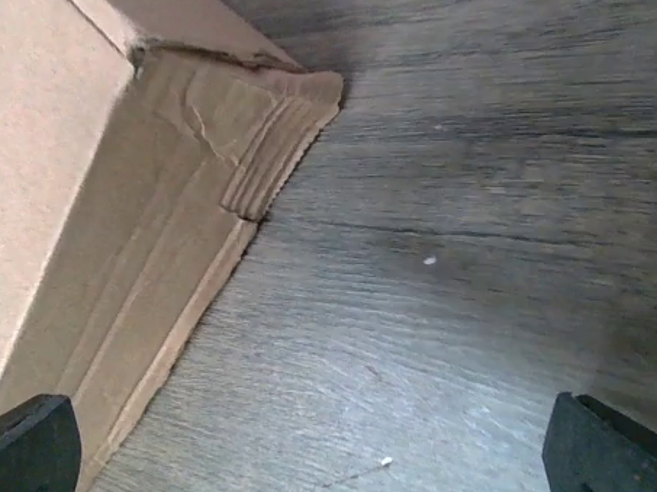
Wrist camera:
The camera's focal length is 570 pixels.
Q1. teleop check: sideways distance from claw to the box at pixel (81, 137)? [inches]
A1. 1.6 inches left

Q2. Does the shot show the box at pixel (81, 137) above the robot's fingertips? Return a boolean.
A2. true

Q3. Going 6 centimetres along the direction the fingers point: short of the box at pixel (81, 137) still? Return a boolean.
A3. false

